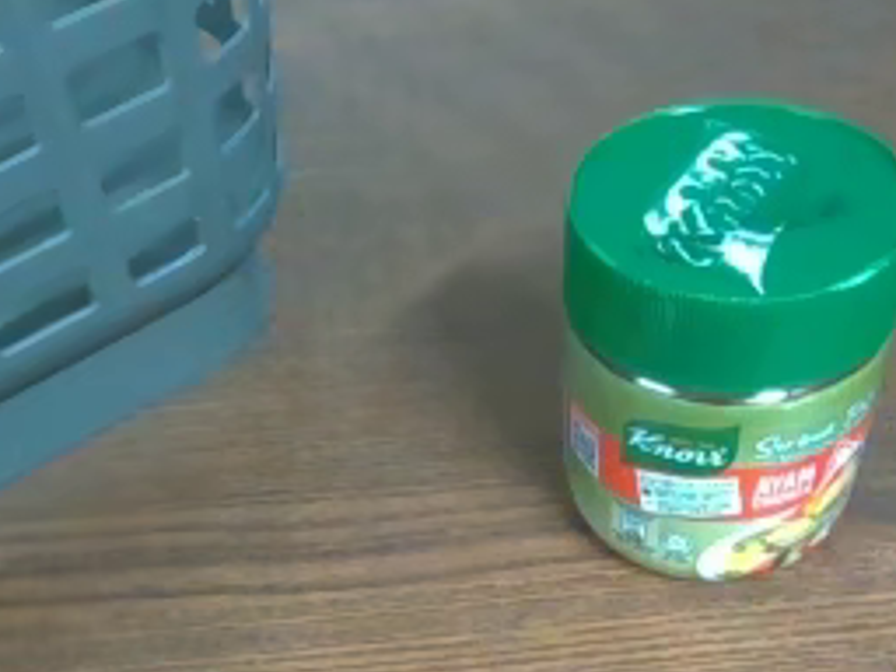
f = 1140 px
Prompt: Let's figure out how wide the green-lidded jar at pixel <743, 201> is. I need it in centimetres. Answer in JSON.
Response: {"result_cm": 6.0}

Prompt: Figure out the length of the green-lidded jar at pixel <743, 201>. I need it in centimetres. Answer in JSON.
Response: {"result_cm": 10.1}

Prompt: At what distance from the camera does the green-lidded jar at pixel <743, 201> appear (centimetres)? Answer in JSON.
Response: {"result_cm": 21.8}

